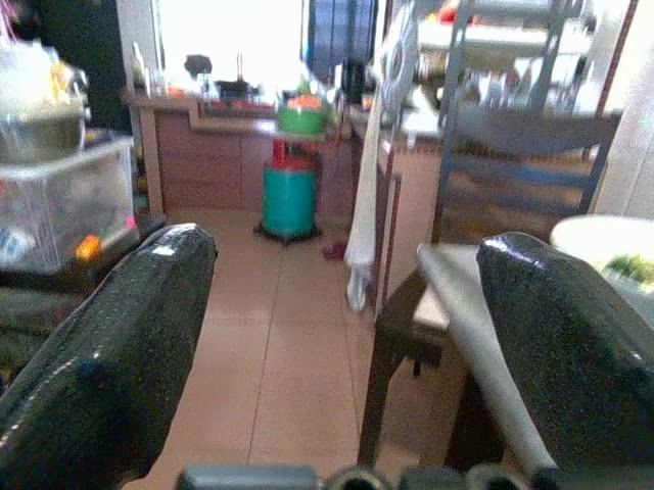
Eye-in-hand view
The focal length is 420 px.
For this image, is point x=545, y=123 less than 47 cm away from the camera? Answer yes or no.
no
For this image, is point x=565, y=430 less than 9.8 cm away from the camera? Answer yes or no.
yes
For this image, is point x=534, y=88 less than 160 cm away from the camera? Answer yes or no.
yes
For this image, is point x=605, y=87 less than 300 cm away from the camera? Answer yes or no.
yes
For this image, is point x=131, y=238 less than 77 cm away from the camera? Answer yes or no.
no
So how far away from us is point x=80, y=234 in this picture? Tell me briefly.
Relative to the camera, point x=80, y=234 sits at a depth of 100.6 cm.
